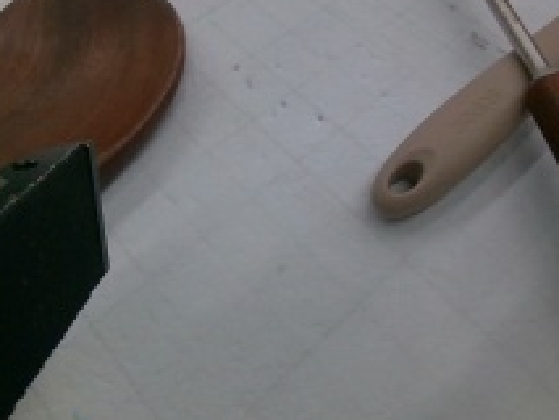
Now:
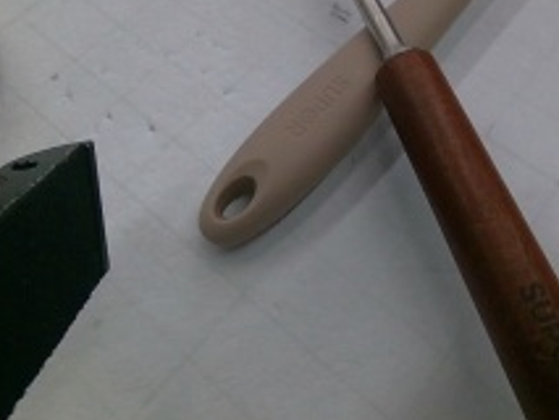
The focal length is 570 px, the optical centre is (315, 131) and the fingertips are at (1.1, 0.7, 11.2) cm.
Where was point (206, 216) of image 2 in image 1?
[378, 190]
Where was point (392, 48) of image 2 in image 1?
[540, 70]
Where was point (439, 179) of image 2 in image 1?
out of view
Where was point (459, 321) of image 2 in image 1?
out of view
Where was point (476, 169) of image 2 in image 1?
out of view
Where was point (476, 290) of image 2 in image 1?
out of view
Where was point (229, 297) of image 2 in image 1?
[392, 260]
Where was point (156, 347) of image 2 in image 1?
[332, 293]
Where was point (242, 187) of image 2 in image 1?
[408, 170]
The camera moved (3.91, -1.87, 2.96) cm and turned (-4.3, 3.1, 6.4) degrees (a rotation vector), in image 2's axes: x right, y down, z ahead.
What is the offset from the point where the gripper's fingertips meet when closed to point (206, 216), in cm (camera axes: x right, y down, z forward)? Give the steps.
Same point in image 1: (378, 190)
Lens distortion: small
Corrected for the turn = (378, 190) rotated by (4.3, -3.1, -6.4) degrees = (351, 141)
Shift in x = 351 − 206 = 145 px
Pixels from centre = 351 − 315 = 36 px
Depth = (focal length × move right − pixels from centre × move ahead) ÷ shift = (570 × 3.91 − 36 × 2.96) ÷ 145 = (2228.7 − 106.56) ÷ 145 = 2122.14 ÷ 145 = 14.6 cm
Right of the camera = (x − centre x) × depth ÷ focal length = (206 − 315) × 14.6 ÷ 570 = -2.8 cm
Down from the camera = (y − centre y) × depth ÷ focal length = (216 − 131) × 14.6 ÷ 570 = 2.2 cm
From the fingertips = (right, down, depth) − fingertips = (-2.8, 2.2, 14.6) − (1.1, 0.7, 11.2) = (-3.9, 1.5, 3.4) cm
Between the fingers? no
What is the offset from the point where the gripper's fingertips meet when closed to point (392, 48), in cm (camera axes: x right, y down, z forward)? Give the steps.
Same point in image 1: (540, 70)
Lens distortion: small
Corrected for the turn = (540, 70) rotated by (4.3, -3.1, -6.4) degrees = (497, 5)
Shift in x = 497 − 392 = 105 px
Pixels from centre = 497 − 315 = 182 px
Depth = (focal length × move right − pixels from centre × move ahead) ÷ shift = (570 × 3.91 − 182 × 2.96) ÷ 105 = (2228.7 − 538.72) ÷ 105 = 1689.98 ÷ 105 = 16.1 cm
Right of the camera = (x − centre x) × depth ÷ focal length = (392 − 315) × 16.1 ÷ 570 = 2.2 cm
Down from the camera = (y − centre y) × depth ÷ focal length = (48 − 131) × 16.1 ÷ 570 = -2.3 cm
From the fingertips = (right, down, depth) − fingertips = (2.2, -2.3, 16.1) − (1.1, 0.7, 11.2) = (1.1, -3.0, 4.9) cm
Between the fingers? no
